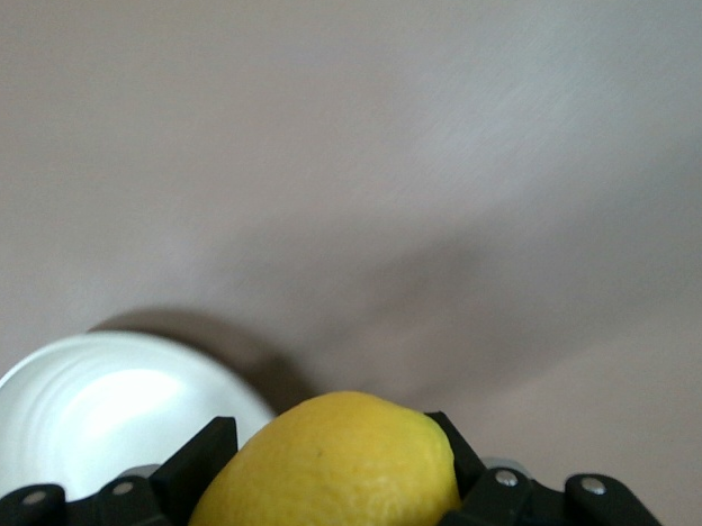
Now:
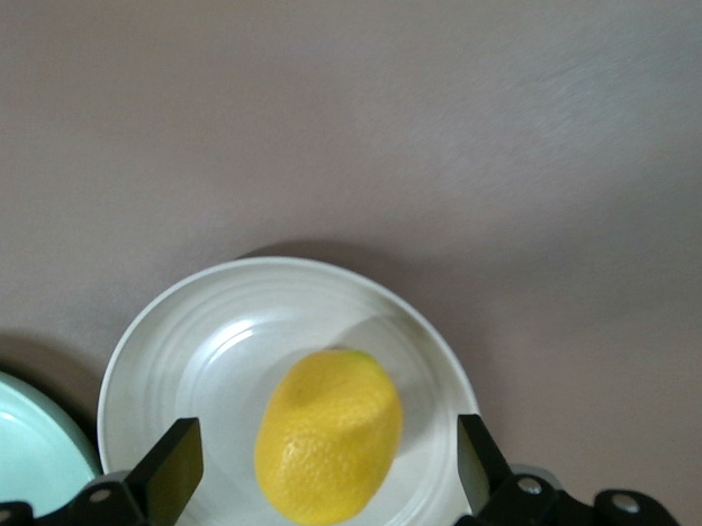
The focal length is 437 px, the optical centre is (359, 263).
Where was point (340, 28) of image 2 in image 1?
[118, 156]
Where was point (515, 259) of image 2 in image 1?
[290, 338]
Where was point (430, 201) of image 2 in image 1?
[212, 294]
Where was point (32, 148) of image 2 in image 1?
out of view
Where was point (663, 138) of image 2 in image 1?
[393, 227]
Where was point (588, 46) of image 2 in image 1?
[318, 155]
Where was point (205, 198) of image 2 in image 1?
[34, 303]
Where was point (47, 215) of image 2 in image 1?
out of view
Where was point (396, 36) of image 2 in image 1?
[163, 159]
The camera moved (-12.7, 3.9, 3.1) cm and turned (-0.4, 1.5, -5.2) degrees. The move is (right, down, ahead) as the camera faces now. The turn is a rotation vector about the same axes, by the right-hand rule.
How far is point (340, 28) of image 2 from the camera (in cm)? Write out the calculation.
Same point in image 1: (118, 156)
Lens distortion: small
Corrected for the turn = (118, 156) rotated by (0.4, -1.5, 5.2) degrees = (113, 129)
Parallax in x = 113 − 340 = -227 px
Pixels from centre = 113 − 359 = -246 px
Depth = (focal length × move right − pixels from centre × move ahead) ÷ parallax = (437 × (-12.7) − (-246) × 3.1) ÷ (-227) = (-5549.9 − (-762.6)) ÷ (-227) = -4787.3 ÷ (-227) = 21.1 cm
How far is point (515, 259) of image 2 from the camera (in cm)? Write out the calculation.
Same point in image 1: (290, 338)
Lens distortion: small
Corrected for the turn = (290, 338) rotated by (0.4, -1.5, 5.2) degrees = (272, 328)
Parallax in x = 272 − 515 = -243 px
Pixels from centre = 272 − 359 = -87 px
Depth = (focal length × move right − pixels from centre × move ahead) ÷ parallax = (437 × (-12.7) − (-87) × 3.1) ÷ (-243) = (-5549.9 − (-269.7)) ÷ (-243) = -5280.2 ÷ (-243) = 21.7 cm
